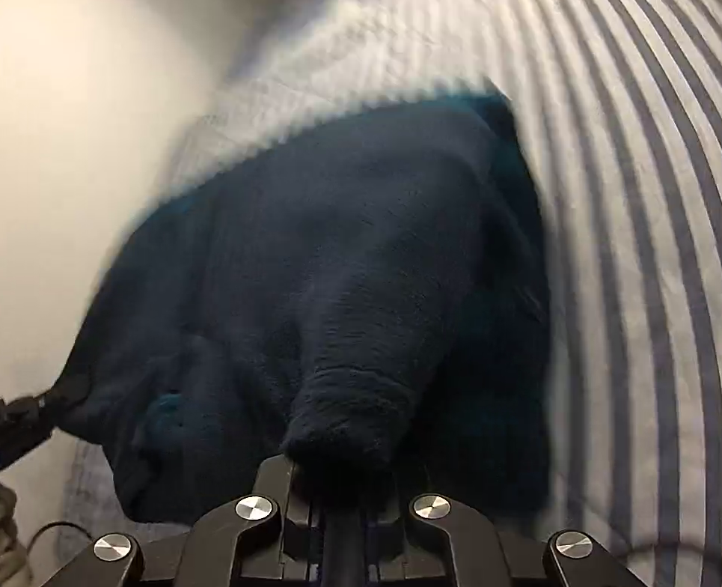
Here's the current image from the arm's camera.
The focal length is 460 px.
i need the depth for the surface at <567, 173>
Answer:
23.7 centimetres
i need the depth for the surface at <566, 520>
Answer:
16.1 centimetres
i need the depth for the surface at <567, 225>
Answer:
22.4 centimetres
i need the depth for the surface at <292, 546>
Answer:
7.0 centimetres
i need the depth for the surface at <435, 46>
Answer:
37.5 centimetres
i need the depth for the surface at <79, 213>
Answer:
57.0 centimetres
